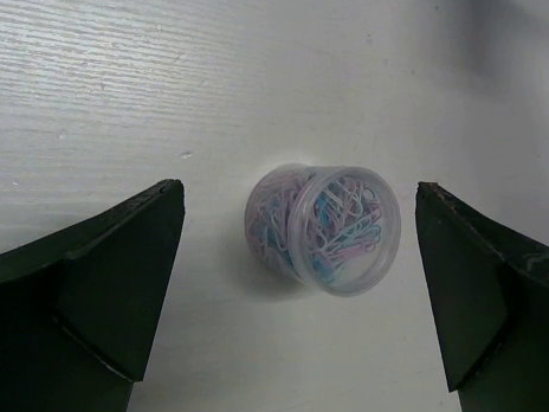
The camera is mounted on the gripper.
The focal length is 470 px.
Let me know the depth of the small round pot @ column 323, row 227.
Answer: 20.8cm
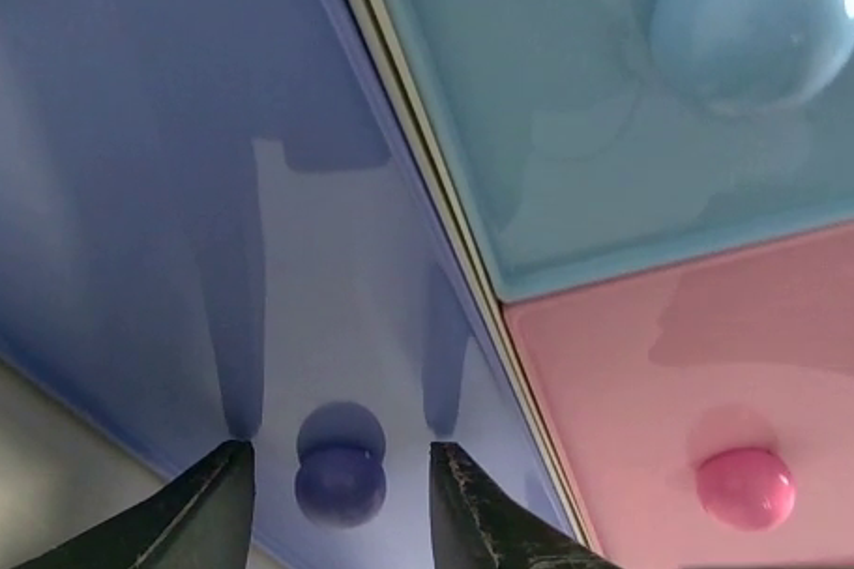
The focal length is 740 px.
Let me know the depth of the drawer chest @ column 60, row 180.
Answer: 9.6cm
